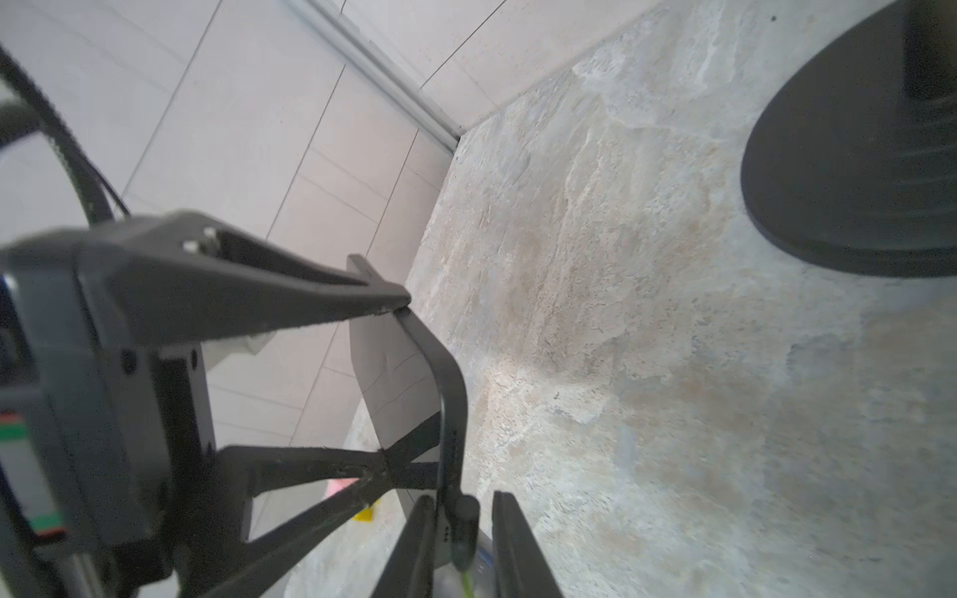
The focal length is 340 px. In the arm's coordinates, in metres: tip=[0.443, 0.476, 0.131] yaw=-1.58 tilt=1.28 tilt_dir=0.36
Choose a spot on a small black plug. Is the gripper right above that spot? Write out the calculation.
Small black plug: pixel (464, 523)
Where the gripper would land: (658, 540)
Offset right in the image: about 0.005 m (measured in the arm's xy plane; from this camera angle, the point appears left of the landing spot)
Offset up in the image: about -0.005 m (measured in the arm's xy plane; from this camera angle, the point appears above the landing spot)
Image right, in the arm's axes = (cos(yaw), sin(yaw)) = (cos(-1.58), sin(-1.58)) = (-0.009, -1.000)
Image up, in the arm's axes = (-sin(yaw), cos(yaw)) = (1.000, -0.009)
Move = offset right * image right + offset up * image up = 0.005 * (-0.009, -1.000) + (-0.005) * (1.000, -0.009) = (-0.005, -0.005) m
Goal = tip + move = (0.443, 0.476) + (-0.005, -0.005) = (0.438, 0.471) m
Length of the move = sqrt((-0.005)^2 + (-0.005)^2) = 0.007 m
Lined up (within 0.02 m)? 0.007 < 0.02, so yes
